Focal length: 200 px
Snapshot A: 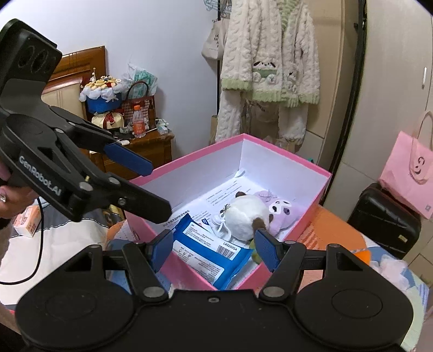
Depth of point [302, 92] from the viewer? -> The z-distance from the camera to point [302, 92] is 93.0 cm.
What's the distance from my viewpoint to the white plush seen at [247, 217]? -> In camera coordinates, the white plush seen at [247, 217] has a depth of 28.3 cm.
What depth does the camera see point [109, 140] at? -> The distance from the camera to point [109, 140] is 18.0 cm.
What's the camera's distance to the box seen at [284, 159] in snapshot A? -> Seen from the camera, the box seen at [284, 159] in snapshot A lies at a depth of 37.8 cm.
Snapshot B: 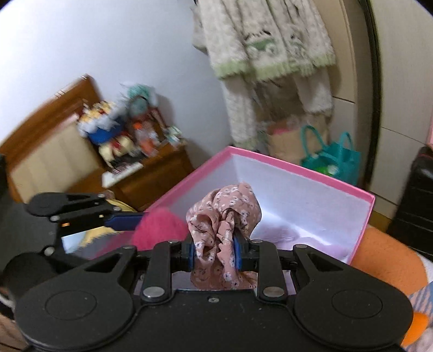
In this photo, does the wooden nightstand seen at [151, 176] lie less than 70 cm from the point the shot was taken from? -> no
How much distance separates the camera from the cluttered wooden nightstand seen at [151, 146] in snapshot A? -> Looking through the camera, the cluttered wooden nightstand seen at [151, 146] in snapshot A is about 103.7 cm away.
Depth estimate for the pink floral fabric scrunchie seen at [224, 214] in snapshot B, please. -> The estimated depth of the pink floral fabric scrunchie seen at [224, 214] in snapshot B from the camera is 13.3 cm.
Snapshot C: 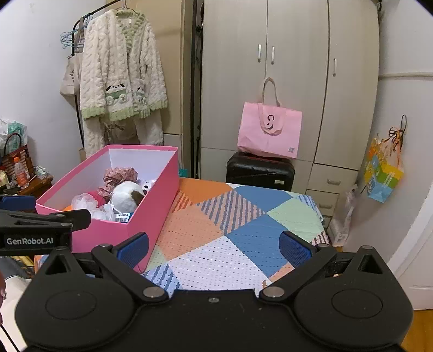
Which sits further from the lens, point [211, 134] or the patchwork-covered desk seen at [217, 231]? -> Of the patchwork-covered desk seen at [217, 231] and point [211, 134], the one with the larger depth is point [211, 134].
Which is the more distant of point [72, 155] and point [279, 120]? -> Of point [72, 155] and point [279, 120], the more remote from the camera is point [72, 155].
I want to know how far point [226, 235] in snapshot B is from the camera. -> Measured from the camera, point [226, 235] in snapshot B is 12.1 cm away.
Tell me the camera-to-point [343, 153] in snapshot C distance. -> Along the camera's viewing axis, point [343, 153] in snapshot C is 106.7 cm out.
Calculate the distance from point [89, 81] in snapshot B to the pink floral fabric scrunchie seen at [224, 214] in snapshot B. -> The actual distance between point [89, 81] in snapshot B and the pink floral fabric scrunchie seen at [224, 214] in snapshot B is close to 119.0 cm.
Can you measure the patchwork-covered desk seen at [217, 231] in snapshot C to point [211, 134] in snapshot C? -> The segment joining the patchwork-covered desk seen at [217, 231] in snapshot C and point [211, 134] in snapshot C has a length of 88.0 cm.
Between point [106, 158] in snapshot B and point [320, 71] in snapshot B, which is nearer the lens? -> Depth-wise, of point [320, 71] in snapshot B and point [106, 158] in snapshot B, the nearer is point [320, 71] in snapshot B.
